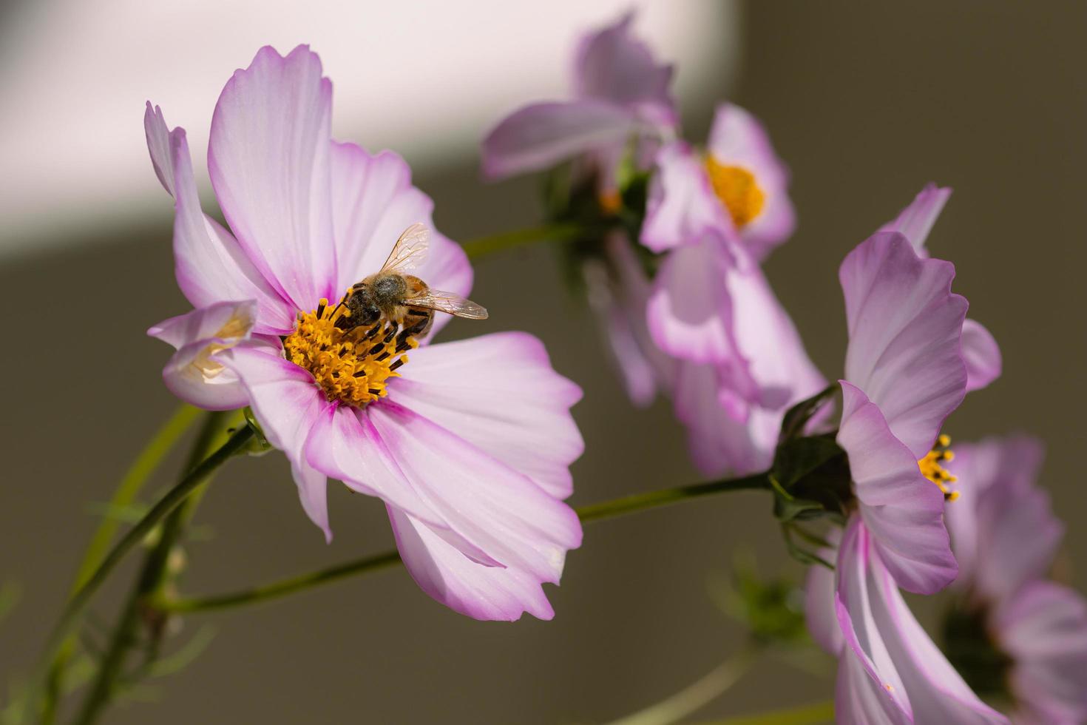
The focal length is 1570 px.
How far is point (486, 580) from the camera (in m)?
0.155
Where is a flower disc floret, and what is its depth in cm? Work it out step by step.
Location: (347, 353)
Edge pixels: (288, 335), (399, 373)
Size in pixels = sqrt((399 - 288)^2 + (373 - 335)^2) = 117 px
Physical size: about 1.3 cm
Distance = focal length * physical size / size in pixels = 1570 * 1.3 / 117 = 17.4 cm
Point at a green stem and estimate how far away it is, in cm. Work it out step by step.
Location: (393, 555)
Edge pixels: (159, 608), (763, 477)
Size in pixels = sqrt((763 - 159)^2 + (608 - 477)^2) = 618 px
Physical size: about 6.7 cm
Distance = focal length * physical size / size in pixels = 1570 * 6.7 / 618 = 17.0 cm
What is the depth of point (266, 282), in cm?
16.5
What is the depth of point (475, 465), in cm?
16.3
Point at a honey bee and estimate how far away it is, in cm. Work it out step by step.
Location: (404, 292)
Edge pixels: (341, 302), (483, 308)
Size in pixels = sqrt((483 - 341)^2 + (308 - 302)^2) = 142 px
Physical size: about 1.6 cm
Distance = focal length * physical size / size in pixels = 1570 * 1.6 / 142 = 17.7 cm
